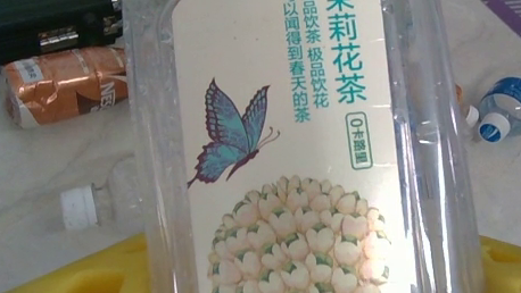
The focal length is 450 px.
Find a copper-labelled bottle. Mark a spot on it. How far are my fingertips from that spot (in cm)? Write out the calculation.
Where the fingertips would meet: pixel (330, 256), depth: about 9.3 cm
Copper-labelled bottle: pixel (60, 84), depth: about 35.3 cm
Forward = object depth - fingertip depth = 35.3 - 9.3 = 26.0 cm
Right of the fingertips: about -21.3 cm
Down from the fingertips: about -3.8 cm
Total distance = sqrt(forward^2 + right^2 + down^2) = sqrt(26.0^2 + (-21.3)^2 + (-3.8)^2) = 33.8 cm
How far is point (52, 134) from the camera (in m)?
0.383
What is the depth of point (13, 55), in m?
0.388
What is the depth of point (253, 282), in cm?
5.7
